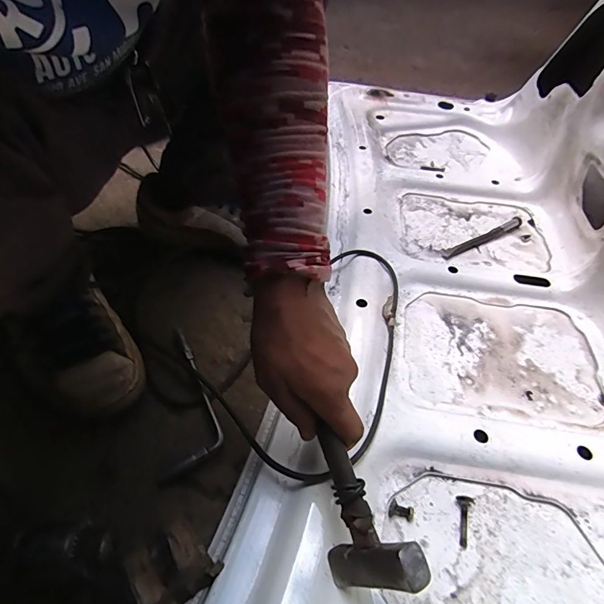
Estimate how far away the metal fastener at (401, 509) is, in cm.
35.5
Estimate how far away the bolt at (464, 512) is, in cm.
35.2
